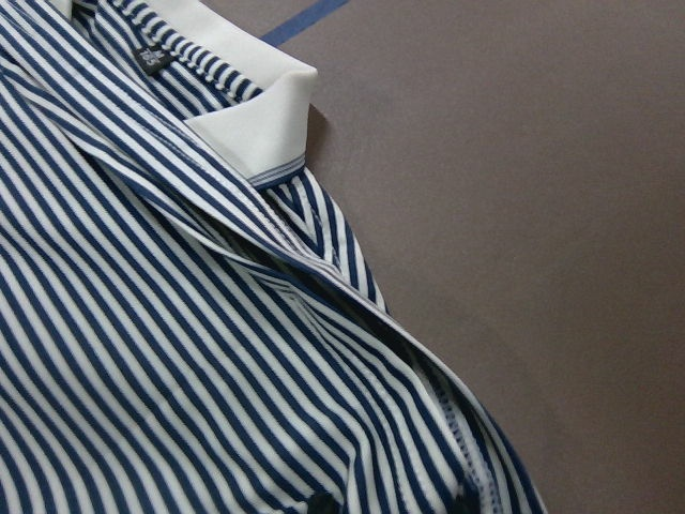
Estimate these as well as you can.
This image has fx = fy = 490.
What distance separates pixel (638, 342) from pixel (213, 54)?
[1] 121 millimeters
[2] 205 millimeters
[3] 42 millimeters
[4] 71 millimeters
2
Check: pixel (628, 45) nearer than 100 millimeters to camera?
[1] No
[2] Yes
1
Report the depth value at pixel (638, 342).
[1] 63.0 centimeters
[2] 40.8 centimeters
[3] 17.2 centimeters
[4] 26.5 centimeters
3
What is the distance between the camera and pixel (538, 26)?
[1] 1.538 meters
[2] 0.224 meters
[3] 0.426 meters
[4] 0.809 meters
2
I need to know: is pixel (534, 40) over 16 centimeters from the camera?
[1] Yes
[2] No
1
